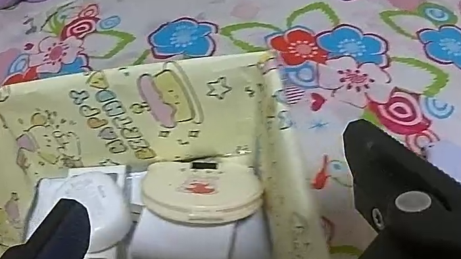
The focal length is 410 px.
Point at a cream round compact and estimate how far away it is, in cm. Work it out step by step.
Position in the image: (189, 192)
Endpoints: (142, 192), (262, 192)
Span in the image = 262 - 142 = 120 px
Real span: about 6.9 cm
Distance = focal length * real span / span in the image = 410 * 6.9 / 120 = 23.6 cm
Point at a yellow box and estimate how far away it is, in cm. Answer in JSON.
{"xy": [24, 133], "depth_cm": 24.5}
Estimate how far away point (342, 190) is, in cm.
27.0
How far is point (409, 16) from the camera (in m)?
0.43
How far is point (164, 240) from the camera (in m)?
0.21
